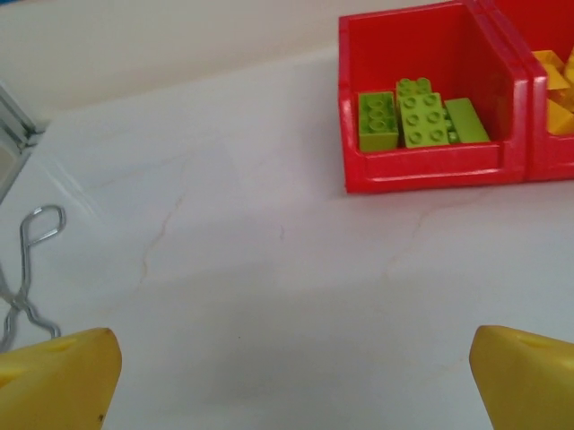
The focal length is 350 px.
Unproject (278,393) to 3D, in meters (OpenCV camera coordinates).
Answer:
(-0.005, 0.103, 0.201)

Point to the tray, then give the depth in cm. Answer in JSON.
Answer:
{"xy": [430, 167], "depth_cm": 24.4}

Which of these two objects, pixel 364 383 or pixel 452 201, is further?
pixel 452 201

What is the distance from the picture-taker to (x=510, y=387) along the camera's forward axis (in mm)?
78

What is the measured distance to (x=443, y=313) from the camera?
214mm

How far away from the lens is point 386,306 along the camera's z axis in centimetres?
22.3

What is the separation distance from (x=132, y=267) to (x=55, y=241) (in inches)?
3.81

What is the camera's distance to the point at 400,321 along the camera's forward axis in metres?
0.215

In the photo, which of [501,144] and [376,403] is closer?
[376,403]

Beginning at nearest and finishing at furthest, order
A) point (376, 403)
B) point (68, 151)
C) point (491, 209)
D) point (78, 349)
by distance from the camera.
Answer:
point (78, 349) → point (376, 403) → point (491, 209) → point (68, 151)

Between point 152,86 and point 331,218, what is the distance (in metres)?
0.361

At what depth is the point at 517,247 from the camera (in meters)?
0.232

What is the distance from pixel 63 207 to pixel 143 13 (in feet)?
0.841

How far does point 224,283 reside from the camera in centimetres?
25.7

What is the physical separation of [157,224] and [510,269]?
272mm

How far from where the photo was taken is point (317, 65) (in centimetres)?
44.1

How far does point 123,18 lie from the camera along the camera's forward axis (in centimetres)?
42.9

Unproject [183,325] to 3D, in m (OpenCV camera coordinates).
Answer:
(-0.071, 0.076, 0.241)
